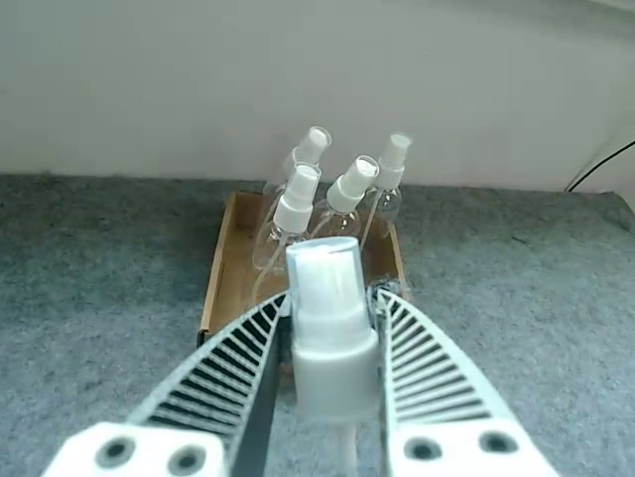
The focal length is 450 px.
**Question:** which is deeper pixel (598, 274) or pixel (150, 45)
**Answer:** Looks like pixel (598, 274).

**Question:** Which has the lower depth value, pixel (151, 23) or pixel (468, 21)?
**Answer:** Pixel (151, 23) is in front.

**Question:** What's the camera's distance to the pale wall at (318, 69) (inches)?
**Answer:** I'd estimate 16.4 in.

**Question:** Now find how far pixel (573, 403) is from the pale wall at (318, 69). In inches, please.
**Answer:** Close to 14.4 in.

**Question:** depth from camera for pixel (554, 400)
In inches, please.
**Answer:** It's 14.6 in away.

